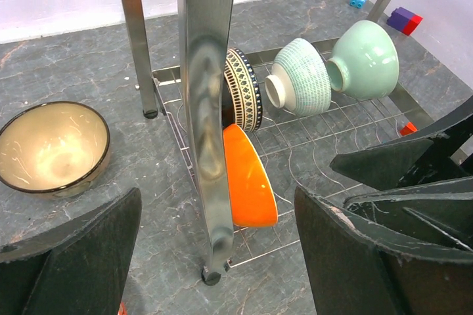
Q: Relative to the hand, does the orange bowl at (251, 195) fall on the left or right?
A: right
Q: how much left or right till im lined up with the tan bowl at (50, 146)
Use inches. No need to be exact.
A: 9 left
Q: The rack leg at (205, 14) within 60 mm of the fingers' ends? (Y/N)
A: N.
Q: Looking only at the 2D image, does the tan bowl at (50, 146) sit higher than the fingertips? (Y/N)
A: Y.
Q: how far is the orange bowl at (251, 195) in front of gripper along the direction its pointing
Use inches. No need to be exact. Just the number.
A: 2
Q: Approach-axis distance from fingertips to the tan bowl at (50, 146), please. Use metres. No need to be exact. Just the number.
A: 0.17
